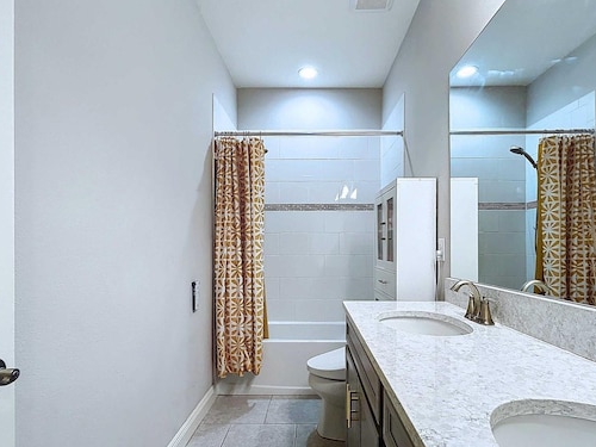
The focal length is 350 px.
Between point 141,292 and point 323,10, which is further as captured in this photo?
point 323,10

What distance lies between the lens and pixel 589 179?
0.90 m

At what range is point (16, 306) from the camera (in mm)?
858

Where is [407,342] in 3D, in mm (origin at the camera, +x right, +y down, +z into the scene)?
(315, 344, 973)

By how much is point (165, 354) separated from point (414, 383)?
55.4 inches

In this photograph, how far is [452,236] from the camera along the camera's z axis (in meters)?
1.71

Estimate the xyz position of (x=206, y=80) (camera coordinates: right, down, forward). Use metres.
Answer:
(-0.64, -1.00, 2.57)

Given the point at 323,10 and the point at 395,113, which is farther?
the point at 395,113

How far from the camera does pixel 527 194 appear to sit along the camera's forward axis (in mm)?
1182

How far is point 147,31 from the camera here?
1.62 metres

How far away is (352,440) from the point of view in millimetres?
1354

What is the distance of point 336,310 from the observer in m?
3.39

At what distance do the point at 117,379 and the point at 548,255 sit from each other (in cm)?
153

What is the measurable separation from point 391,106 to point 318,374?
2277 millimetres

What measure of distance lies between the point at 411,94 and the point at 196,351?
2232mm

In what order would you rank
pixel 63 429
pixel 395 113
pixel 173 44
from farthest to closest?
pixel 395 113 → pixel 173 44 → pixel 63 429

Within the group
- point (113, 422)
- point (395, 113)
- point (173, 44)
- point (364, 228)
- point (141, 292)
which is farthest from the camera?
point (364, 228)

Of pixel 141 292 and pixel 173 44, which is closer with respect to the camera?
pixel 141 292

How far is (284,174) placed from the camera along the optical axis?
3545 mm

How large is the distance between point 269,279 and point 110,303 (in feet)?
7.37

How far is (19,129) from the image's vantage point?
0.90 metres

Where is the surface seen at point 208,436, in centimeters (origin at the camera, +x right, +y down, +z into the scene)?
(-54, 129, 204)

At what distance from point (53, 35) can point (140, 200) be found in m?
0.64
